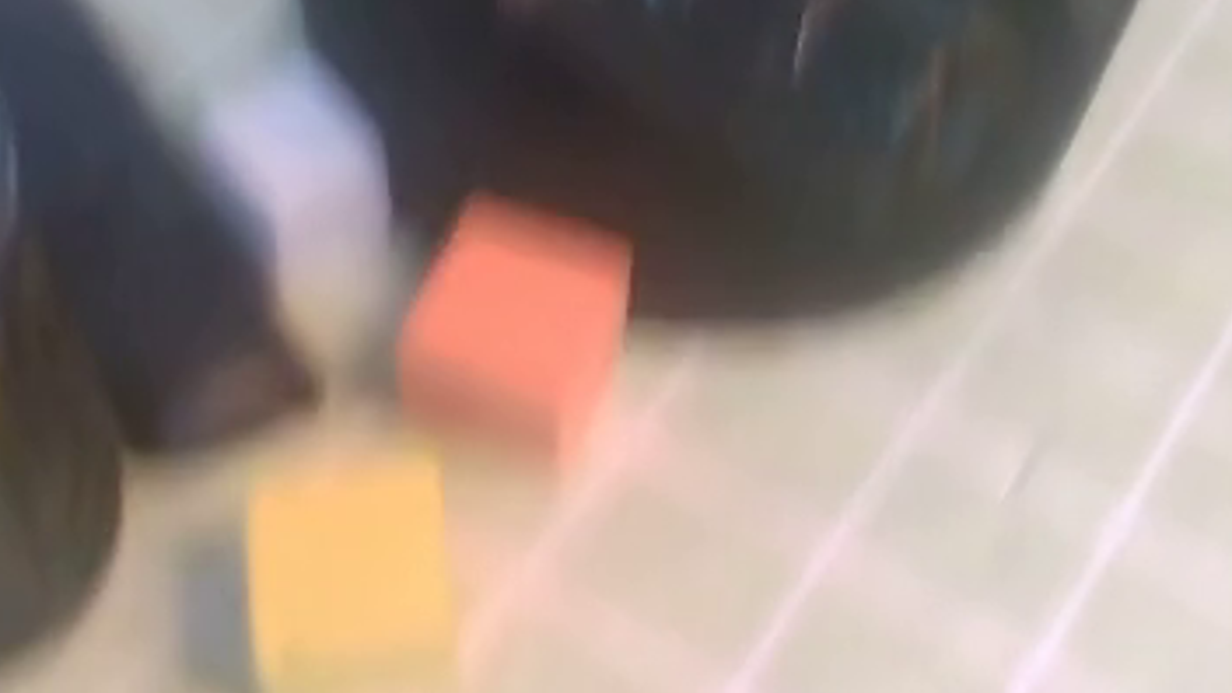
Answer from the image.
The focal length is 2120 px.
### Which way should the wrist camera pan, right or left, to bring the yellow cube seen at 351,596 to the middle of the image?
A: right
B: left
B

### If you crop this photo from the bottom edge upward, is the yellow cube seen at 351,596 the last of the two to be cut away, compared with the orange cube seen at 516,323?
A: yes
B: no
B

### In a coordinate system for this image where y increases upward, would the orange cube seen at 516,323 get a lower y value than the yellow cube seen at 351,596?
A: yes
B: no
B

